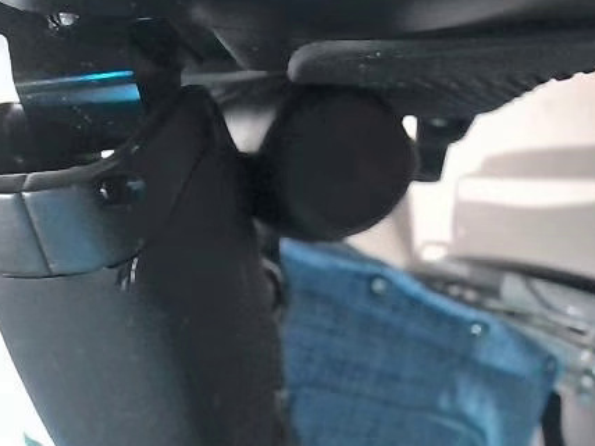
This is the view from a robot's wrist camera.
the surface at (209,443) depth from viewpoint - 6.9 cm
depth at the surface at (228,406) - 7.1 cm
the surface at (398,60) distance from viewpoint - 5.6 cm
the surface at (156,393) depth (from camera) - 6.4 cm
